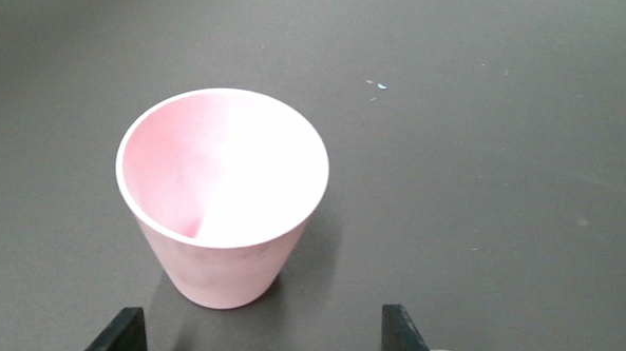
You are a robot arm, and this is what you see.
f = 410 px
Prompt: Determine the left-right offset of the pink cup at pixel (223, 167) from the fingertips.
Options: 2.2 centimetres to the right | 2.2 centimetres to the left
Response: 2.2 centimetres to the left

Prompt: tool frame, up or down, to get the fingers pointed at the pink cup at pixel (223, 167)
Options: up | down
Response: up

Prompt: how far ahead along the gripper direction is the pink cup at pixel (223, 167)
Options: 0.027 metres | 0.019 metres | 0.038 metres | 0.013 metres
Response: 0.038 metres

